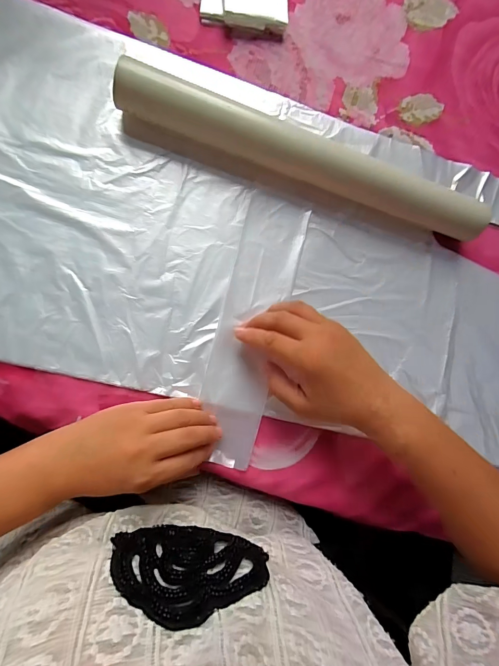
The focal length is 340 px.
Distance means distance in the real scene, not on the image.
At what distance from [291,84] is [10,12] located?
0.248m

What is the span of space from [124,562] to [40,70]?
1.267ft

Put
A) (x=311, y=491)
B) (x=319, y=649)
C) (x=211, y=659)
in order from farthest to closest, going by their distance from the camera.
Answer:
(x=311, y=491)
(x=319, y=649)
(x=211, y=659)

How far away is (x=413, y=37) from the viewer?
0.357 metres

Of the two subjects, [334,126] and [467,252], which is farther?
[467,252]

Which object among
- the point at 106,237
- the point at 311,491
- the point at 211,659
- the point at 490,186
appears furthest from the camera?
the point at 490,186

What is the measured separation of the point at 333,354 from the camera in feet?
0.841

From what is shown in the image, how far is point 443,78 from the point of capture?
1.195 feet

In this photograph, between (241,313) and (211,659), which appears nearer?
(211,659)

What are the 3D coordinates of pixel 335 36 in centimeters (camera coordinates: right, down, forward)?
(8.8, -30.1, 34.3)

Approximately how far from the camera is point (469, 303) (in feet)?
1.160

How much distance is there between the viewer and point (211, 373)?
310 millimetres

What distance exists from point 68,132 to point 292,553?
404 millimetres

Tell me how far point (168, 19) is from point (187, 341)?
29.8cm

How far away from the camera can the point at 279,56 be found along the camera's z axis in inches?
13.03

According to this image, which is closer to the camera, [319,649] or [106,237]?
[319,649]

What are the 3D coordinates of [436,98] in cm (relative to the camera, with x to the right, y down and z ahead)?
(20.2, -25.2, 36.3)

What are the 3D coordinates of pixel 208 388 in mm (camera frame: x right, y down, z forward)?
(-38, 51, 310)

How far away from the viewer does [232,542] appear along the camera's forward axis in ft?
0.777

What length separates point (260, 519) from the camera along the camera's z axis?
12.83 inches

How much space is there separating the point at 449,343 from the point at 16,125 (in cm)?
45.0

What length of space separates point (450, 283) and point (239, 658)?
355 millimetres

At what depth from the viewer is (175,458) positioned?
26.0 cm
